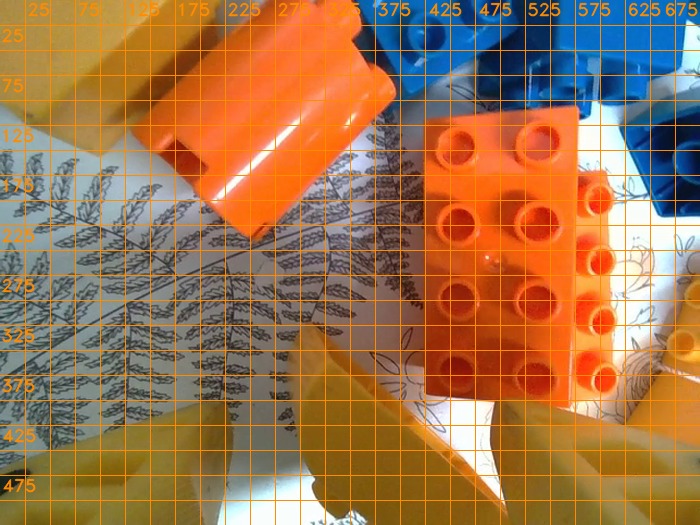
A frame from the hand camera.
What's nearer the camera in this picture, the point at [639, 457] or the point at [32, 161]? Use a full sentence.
Of the point at [32, 161] and the point at [639, 457], the one nearer the lens is the point at [639, 457].
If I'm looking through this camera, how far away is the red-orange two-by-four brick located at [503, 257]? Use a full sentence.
The red-orange two-by-four brick located at [503, 257] is at a depth of 9 cm.
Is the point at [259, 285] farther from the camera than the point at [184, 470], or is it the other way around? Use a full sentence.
Of the pair the point at [259, 285] and the point at [184, 470], the one farther out is the point at [259, 285].
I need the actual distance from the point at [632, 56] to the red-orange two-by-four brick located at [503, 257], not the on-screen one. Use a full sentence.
Measured in 3D, the distance from the point at [632, 56] to the red-orange two-by-four brick located at [503, 257] is 5 cm.
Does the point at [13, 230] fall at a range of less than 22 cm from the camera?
Yes
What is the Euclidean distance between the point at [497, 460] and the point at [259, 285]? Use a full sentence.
The actual distance between the point at [497, 460] and the point at [259, 285] is close to 7 cm.
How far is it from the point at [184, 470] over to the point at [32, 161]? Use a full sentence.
The Euclidean distance from the point at [184, 470] to the point at [32, 161] measures 7 cm.
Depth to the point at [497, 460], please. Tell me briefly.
The point at [497, 460] is at a depth of 9 cm.
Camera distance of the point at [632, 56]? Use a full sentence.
The range from the camera to the point at [632, 56] is 9 cm.
